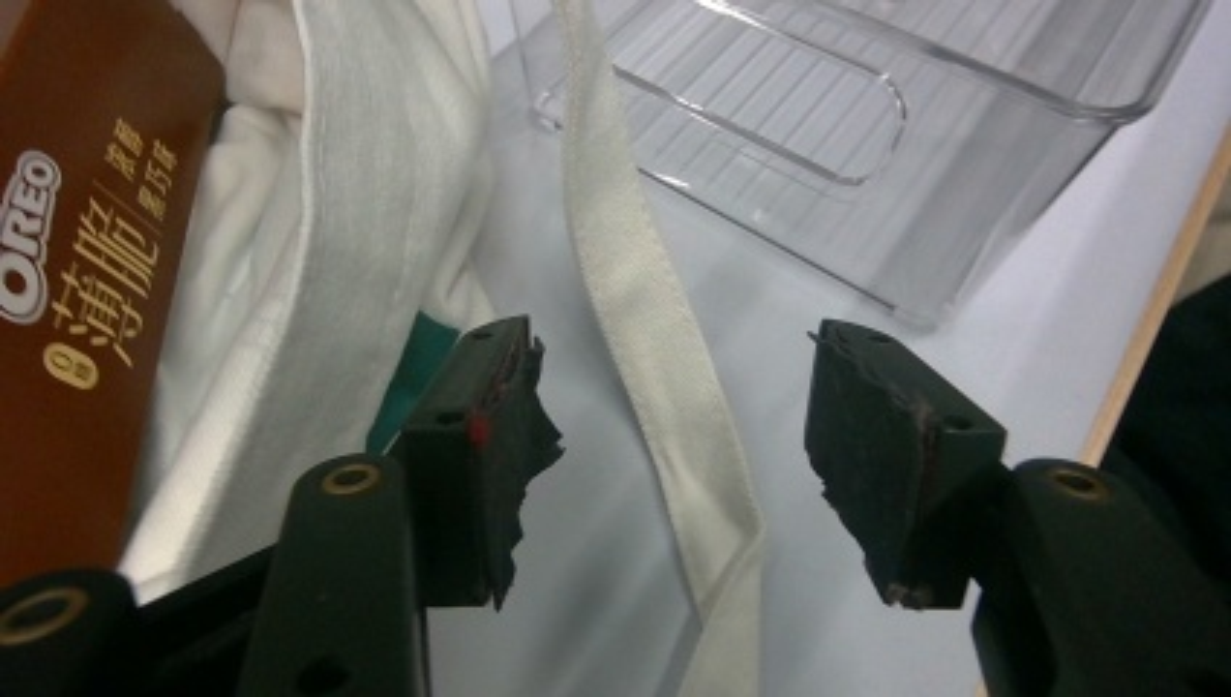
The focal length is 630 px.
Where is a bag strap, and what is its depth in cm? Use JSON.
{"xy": [640, 291], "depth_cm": 15.9}
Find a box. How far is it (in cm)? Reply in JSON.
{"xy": [88, 262], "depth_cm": 14.4}
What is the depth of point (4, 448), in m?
0.12
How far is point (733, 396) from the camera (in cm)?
17.0
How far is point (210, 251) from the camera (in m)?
0.19
